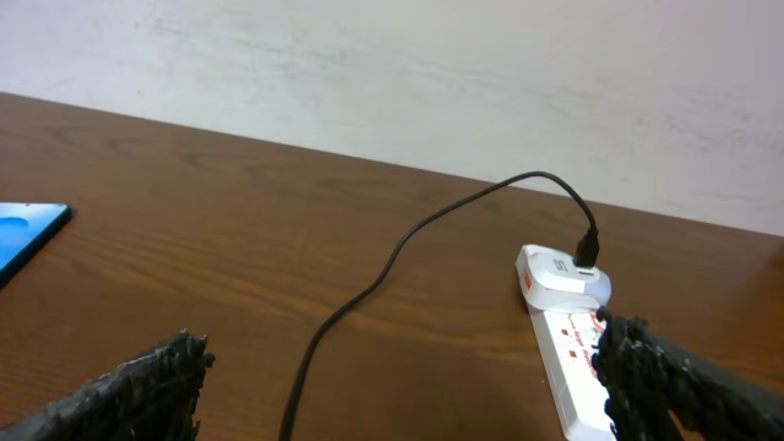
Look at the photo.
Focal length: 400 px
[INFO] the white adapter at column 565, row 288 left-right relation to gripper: right
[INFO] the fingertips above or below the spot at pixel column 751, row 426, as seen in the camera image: above
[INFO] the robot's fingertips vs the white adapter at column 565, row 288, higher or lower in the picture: lower
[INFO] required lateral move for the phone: left
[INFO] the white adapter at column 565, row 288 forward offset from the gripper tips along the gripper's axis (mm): 199
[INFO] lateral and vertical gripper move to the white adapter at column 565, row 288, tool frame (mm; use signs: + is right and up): [143, -115]
